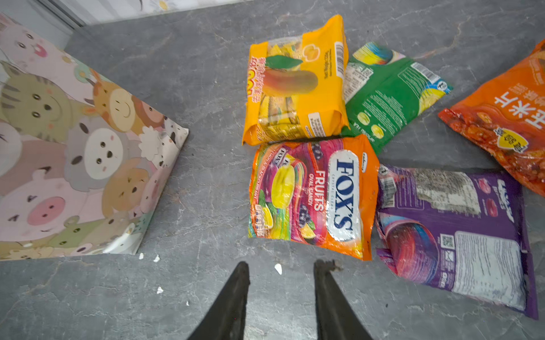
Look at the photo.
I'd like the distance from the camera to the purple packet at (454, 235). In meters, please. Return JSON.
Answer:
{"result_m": 0.19}
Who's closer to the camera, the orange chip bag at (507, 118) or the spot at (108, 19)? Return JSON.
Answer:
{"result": "orange chip bag at (507, 118)"}
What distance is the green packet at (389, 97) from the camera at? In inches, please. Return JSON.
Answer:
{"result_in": 10}
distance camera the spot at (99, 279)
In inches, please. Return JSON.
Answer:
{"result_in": 12}
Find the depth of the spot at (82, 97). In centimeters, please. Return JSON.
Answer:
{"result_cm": 19}
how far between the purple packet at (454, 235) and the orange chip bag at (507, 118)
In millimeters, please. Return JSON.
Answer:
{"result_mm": 157}
